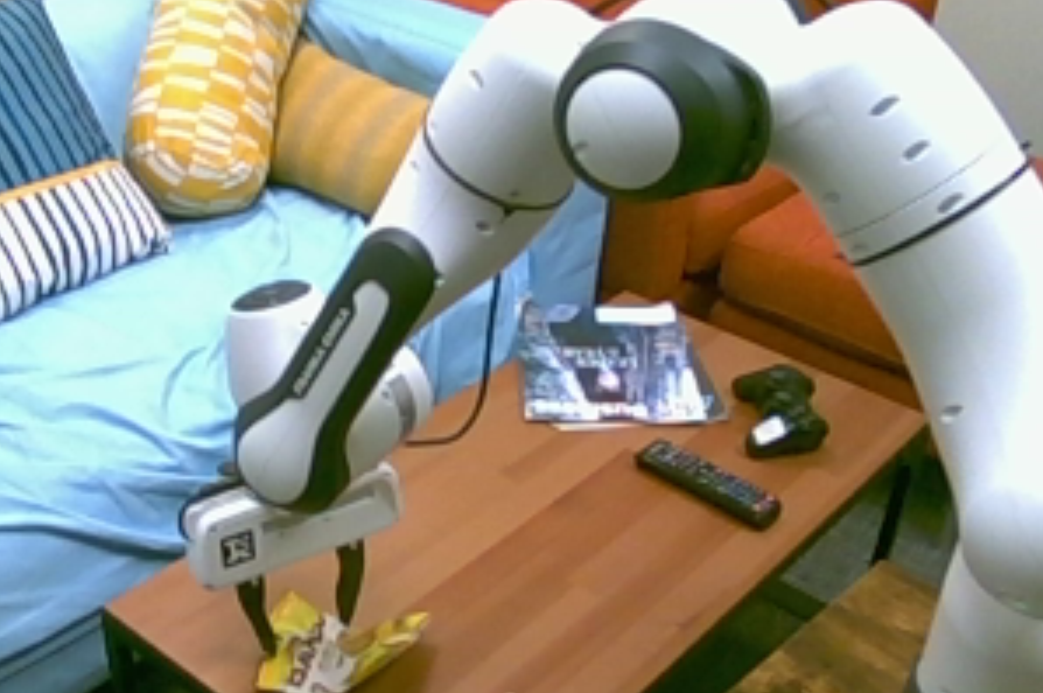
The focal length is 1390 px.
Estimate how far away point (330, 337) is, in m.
0.97
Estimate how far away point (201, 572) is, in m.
1.19
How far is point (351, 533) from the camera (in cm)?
125.0
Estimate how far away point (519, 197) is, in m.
0.91
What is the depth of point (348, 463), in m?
1.02
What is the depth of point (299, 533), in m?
1.22
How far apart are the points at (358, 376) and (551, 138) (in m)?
0.21
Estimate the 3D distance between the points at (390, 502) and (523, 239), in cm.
37.3
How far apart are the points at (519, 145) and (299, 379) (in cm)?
23.5
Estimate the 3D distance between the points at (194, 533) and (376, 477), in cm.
16.9
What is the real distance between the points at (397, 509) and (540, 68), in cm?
50.6
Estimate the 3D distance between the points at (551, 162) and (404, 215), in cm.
10.7
